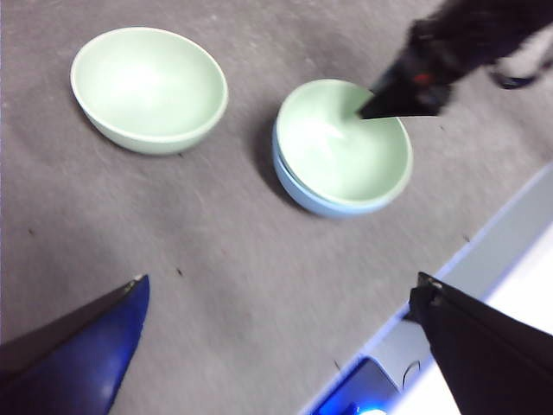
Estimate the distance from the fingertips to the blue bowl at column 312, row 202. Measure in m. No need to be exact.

0.24

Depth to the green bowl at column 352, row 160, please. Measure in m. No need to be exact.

0.44

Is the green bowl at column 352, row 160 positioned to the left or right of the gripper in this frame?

right

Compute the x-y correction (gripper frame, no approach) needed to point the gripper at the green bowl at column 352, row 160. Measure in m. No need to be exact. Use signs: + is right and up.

[0.08, -0.03]

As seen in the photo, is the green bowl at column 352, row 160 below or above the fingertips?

above

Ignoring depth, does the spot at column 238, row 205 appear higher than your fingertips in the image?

yes

